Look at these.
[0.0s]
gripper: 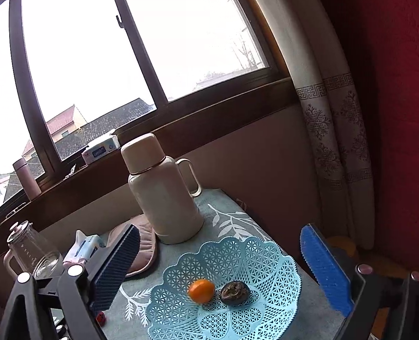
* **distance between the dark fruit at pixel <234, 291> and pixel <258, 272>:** 5.3 cm.
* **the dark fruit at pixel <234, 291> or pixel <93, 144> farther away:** Pixel <93, 144>.
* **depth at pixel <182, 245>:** 44.4 cm.
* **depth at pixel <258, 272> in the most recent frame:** 28.9 cm.
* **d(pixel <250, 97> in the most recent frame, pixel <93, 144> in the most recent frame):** 58.9 cm.
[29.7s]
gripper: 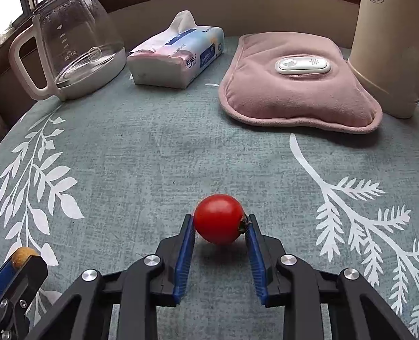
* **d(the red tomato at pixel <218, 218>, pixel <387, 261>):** 12.4 cm.
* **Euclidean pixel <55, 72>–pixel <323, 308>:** 45.0 cm.
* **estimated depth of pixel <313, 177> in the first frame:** 90.4 cm.
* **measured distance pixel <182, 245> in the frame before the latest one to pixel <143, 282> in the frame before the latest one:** 12.3 cm.
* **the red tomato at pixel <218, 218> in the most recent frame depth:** 11.0 cm.
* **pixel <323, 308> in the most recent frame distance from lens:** 8.9 cm.
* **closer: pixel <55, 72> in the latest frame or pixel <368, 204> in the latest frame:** Pixel <368, 204> in the latest frame.
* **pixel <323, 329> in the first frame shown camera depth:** 16.5 cm.
